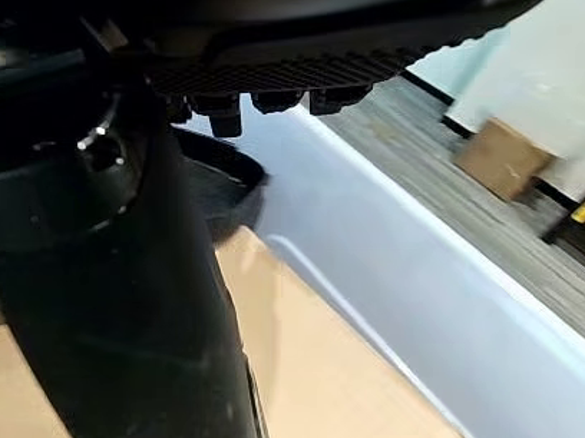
nearer the camera? pixel <75, 335> or pixel <399, 371>

pixel <75, 335>

How far is pixel <349, 431> from where the picture was taken? Measure in cm.

22.8

From where the camera stands, is pixel <154, 212> or pixel <287, 261> closer?

pixel <154, 212>

How far is it from pixel <75, 335> over to pixel <349, 431>? Measure in cm.

19.8

How far from the camera would you say pixel <314, 314> is? Measure in cm.

27.3

